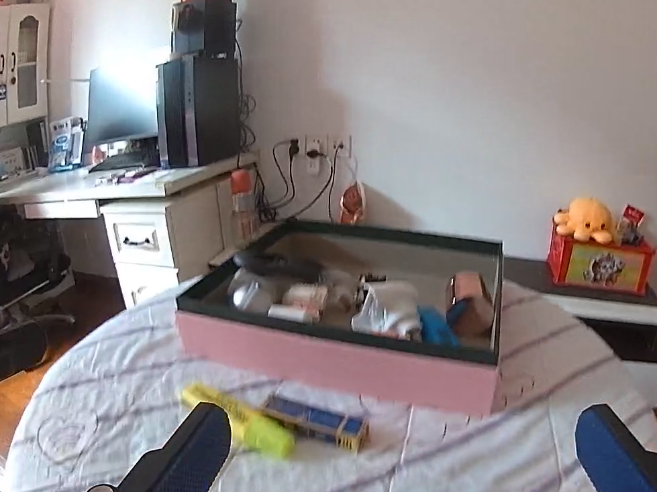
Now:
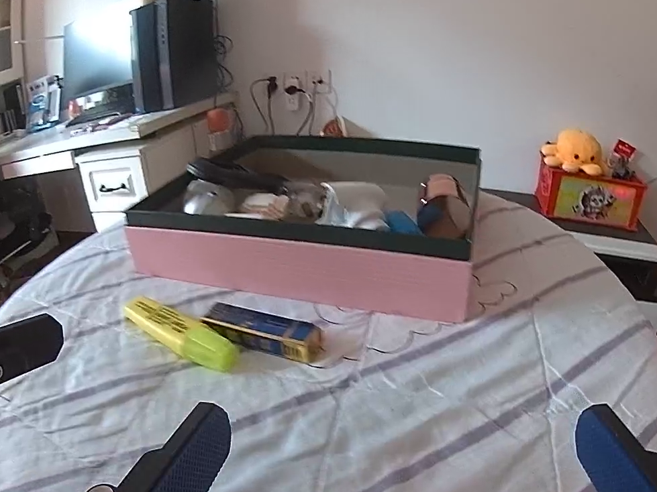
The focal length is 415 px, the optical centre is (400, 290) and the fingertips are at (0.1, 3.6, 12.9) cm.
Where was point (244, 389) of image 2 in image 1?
[304, 475]
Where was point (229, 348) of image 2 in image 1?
[287, 438]
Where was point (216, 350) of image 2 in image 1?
[276, 439]
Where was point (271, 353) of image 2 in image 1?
[324, 442]
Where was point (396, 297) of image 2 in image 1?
[431, 392]
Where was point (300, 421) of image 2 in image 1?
out of view
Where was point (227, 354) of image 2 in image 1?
[286, 443]
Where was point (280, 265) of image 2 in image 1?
[325, 360]
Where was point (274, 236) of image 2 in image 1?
[319, 335]
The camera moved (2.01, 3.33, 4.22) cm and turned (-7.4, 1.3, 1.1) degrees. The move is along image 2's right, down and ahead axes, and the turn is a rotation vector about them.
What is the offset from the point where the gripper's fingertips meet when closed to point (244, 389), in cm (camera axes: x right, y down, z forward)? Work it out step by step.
In image 1: (304, 475)
Lens distortion: large, but it mostly cancels out here
Corrected for the turn = (304, 475) rotated by (7.4, -1.3, -1.1) degrees = (302, 416)
Parallax in x = 302 - 244 = 58 px
Pixels from centre = 302 - 400 = -98 px
Depth = (focal length × move right - pixels from centre × move ahead) / parallax = (415 × 2.01 - (-98) × 4.22) / 58 = (834.15 - (-413.56)) / 58 = 1247.71 / 58 = 21.5 cm
Right of the camera ≈ -8.7 cm
Down from the camera ≈ 5.5 cm
Offset = (right, down, depth) - fingertips = (-8.7, 5.5, 21.5) - (0.1, 3.6, 12.9) = (-8.8, 1.9, 8.6) cm
Between the fingers? no
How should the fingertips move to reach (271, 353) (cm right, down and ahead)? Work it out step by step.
In image 1: (324, 442)
Lens distortion: small
Corrected for the turn = (324, 442) rotated by (7.4, -1.3, -1.1) degrees = (320, 386)
Parallax in x = 320 - 271 = 49 px
Pixels from centre = 320 - 400 = -80 px
Depth = (focal length × move right - pixels from centre × move ahead) / parallax = (415 × 2.01 - (-80) × 4.22) / 49 = (834.15 - (-337.6)) / 49 = 1171.75 / 49 = 23.9 cm
Right of the camera ≈ -7.8 cm
Down from the camera ≈ 3.8 cm
Offset = (right, down, depth) - fingertips = (-7.8, 3.8, 23.9) - (0.1, 3.6, 12.9) = (-7.9, 0.2, 11.0) cm
Between the fingers? no
